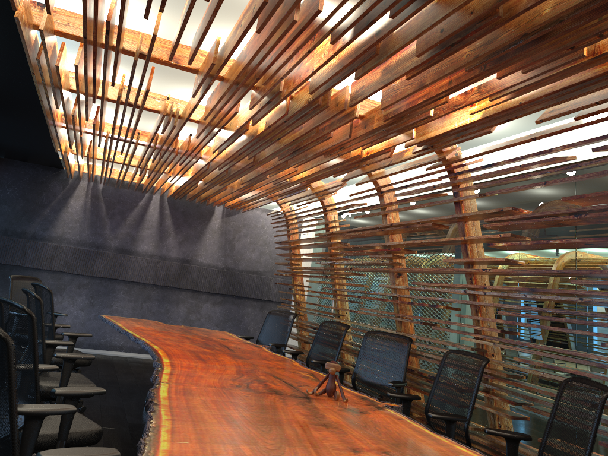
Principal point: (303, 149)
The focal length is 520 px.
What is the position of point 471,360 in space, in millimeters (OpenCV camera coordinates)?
(1328, 1675, 4137)

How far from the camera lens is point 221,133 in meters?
5.78

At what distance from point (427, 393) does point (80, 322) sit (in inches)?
255

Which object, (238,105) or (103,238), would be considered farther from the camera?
(103,238)

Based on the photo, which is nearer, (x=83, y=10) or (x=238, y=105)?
(x=83, y=10)

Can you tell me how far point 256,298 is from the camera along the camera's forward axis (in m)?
10.3

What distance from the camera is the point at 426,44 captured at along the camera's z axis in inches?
118

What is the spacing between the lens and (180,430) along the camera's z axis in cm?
236

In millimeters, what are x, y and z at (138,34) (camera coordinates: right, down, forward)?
(-1293, -897, 4057)

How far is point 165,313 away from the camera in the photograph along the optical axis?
9.64 metres

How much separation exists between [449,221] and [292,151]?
1736mm

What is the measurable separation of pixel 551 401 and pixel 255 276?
23.4 ft

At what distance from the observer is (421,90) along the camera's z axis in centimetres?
375

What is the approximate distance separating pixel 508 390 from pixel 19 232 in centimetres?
818

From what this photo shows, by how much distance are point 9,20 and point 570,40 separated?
360 centimetres

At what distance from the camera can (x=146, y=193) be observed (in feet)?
32.3

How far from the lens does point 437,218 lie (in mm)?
4955

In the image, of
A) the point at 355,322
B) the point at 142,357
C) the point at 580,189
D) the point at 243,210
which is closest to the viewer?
the point at 580,189

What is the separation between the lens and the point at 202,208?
10291 millimetres

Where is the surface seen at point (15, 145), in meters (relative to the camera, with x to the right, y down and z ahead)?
(-4.33, -0.07, 7.81)

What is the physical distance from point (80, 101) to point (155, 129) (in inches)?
32.1

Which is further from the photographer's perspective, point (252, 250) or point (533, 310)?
point (252, 250)

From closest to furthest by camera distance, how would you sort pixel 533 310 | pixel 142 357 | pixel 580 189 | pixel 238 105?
pixel 533 310
pixel 238 105
pixel 580 189
pixel 142 357
